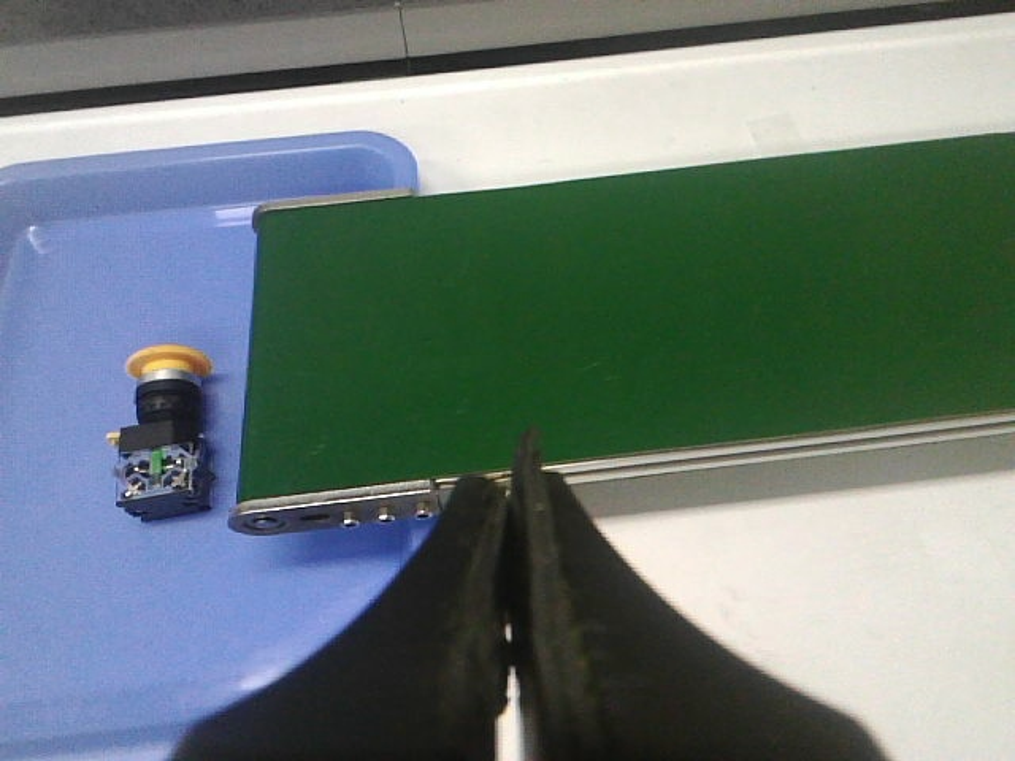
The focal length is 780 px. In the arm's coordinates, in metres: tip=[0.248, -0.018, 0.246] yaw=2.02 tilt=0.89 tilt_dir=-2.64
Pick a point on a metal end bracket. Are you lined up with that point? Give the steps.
Metal end bracket: at (337, 511)
Where the gripper would land if lowered vertically: (522, 725)
Offset right in the image ≈ -0.072 m
Offset up in the image ≈ 0.068 m
Image right, in the arm's axes = (cos(yaw), sin(yaw)) = (cos(2.02), sin(2.02)) = (-0.434, 0.901)
Image up, in the arm's axes = (-sin(yaw), cos(yaw)) = (-0.901, -0.434)
Move = offset right × image right + offset up × image up = -0.072 × (-0.434, 0.901) + 0.068 × (-0.901, -0.434) = (-0.030, -0.094) m
Goal = tip + move = (0.248, -0.018) + (-0.030, -0.094) = (0.218, -0.112) m
Distance to move = √((-0.030)² + (-0.094)²) = 0.099 m
Lined up (within 0.02 m)? 0.099 ≥ 0.02, so no
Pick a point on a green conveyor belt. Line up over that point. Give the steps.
Green conveyor belt: at (635, 303)
Where the gripper would land if lowered vertically: (522, 725)
Offset right in the image ≈ 0.049 m
Offset up in the image ≈ 0.159 m
Image right, in the arm's axes = (cos(yaw), sin(yaw)) = (cos(2.02), sin(2.02)) = (-0.434, 0.901)
Image up, in the arm's axes = (-sin(yaw), cos(yaw)) = (-0.901, -0.434)
Move = offset right × image right + offset up × image up = 0.049 × (-0.434, 0.901) + 0.159 × (-0.901, -0.434) = (-0.165, -0.025) m
Goal = tip + move = (0.248, -0.018) + (-0.165, -0.025) = (0.083, -0.043) m
Distance to move = √((-0.165)² + (-0.025)²) = 0.167 m
Lined up to begin with (within 0.02 m)? 0.167 ≥ 0.02, so no
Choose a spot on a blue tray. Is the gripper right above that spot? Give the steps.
Blue tray: at (95, 256)
Where the gripper would land if lowered vertically: (522, 725)
Offset right in the image ≈ -0.244 m
Offset up in the image ≈ 0.238 m
Image right, in the arm's axes = (cos(yaw), sin(yaw)) = (cos(2.02), sin(2.02)) = (-0.434, 0.901)
Image up, in the arm's axes = (-sin(yaw), cos(yaw)) = (-0.901, -0.434)
Move = offset right × image right + offset up × image up = -0.244 × (-0.434, 0.901) + 0.238 × (-0.901, -0.434) = (-0.109, -0.323) m
Goal = tip + move = (0.248, -0.018) + (-0.109, -0.323) = (0.139, -0.341) m
Distance to move = √((-0.109)² + (-0.323)²) = 0.341 m
Lined up (within 0.02 m)? 0.341 ≥ 0.02, so no
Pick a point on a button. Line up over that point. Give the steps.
Button: at (160, 433)
Where the gripper would land if lowered vertically: (522, 725)
Offset right in the image ≈ -0.164 m
Offset up in the image ≈ 0.115 m
Image right, in the arm's axes = (cos(yaw), sin(yaw)) = (cos(2.02), sin(2.02)) = (-0.434, 0.901)
Image up, in the arm's axes = (-sin(yaw), cos(yaw)) = (-0.901, -0.434)
Move = offset right × image right + offset up × image up = -0.164 × (-0.434, 0.901) + 0.115 × (-0.901, -0.434) = (-0.032, -0.198) m
Goal = tip + move = (0.248, -0.018) + (-0.032, -0.198) = (0.216, -0.216) m
Distance to move = √((-0.032)² + (-0.198)²) = 0.201 m
Lined up to begin with (within 0.02 m)? 0.201 ≥ 0.02, so no
